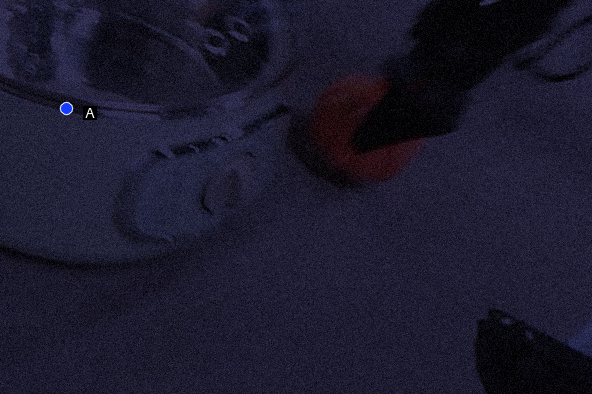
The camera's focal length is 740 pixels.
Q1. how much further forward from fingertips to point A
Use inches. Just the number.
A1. 8.7

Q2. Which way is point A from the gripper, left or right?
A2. left

